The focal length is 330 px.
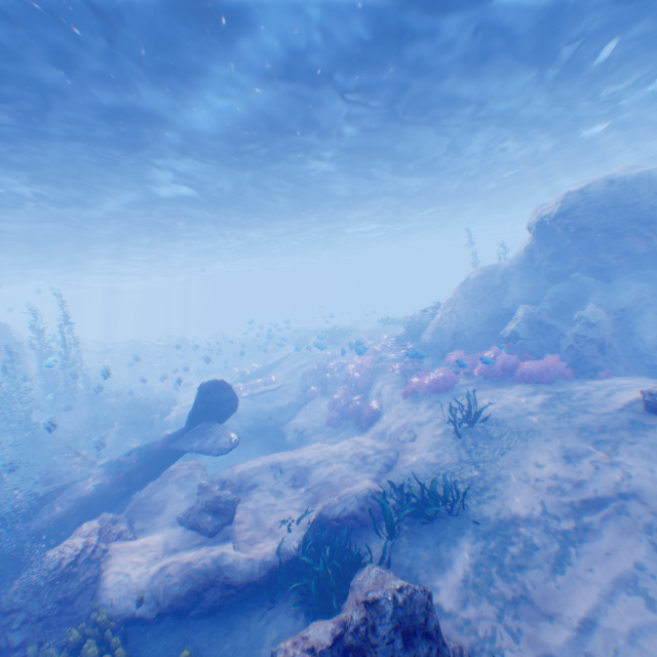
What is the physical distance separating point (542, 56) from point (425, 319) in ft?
41.6

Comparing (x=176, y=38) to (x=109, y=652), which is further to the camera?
(x=176, y=38)

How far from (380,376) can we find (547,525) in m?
12.0

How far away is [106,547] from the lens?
7.85 metres

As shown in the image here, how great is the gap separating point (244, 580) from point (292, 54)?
43.0 feet

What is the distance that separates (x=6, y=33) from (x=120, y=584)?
482 inches

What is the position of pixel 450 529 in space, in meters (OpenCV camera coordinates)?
(2.60, 4.29, 7.02)

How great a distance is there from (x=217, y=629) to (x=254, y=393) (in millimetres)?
15105

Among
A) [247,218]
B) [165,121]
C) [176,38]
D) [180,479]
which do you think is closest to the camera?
[176,38]

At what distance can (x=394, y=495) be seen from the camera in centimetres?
861

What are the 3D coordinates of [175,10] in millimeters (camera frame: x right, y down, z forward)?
(-3422, -7084, 7324)

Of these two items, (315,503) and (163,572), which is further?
(315,503)

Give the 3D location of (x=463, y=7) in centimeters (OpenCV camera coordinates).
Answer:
(346, -823, 843)

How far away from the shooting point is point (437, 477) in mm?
8492

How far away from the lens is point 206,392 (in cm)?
1179

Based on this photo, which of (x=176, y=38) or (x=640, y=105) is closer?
(x=176, y=38)

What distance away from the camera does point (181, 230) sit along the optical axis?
26312 mm

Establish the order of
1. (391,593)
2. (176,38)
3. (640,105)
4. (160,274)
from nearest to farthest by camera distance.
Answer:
(391,593), (176,38), (640,105), (160,274)

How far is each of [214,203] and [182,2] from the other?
568 inches

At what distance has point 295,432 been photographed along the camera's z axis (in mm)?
17062

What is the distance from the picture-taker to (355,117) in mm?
13031

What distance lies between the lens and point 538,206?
14398 mm

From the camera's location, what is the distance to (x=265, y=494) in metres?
9.65
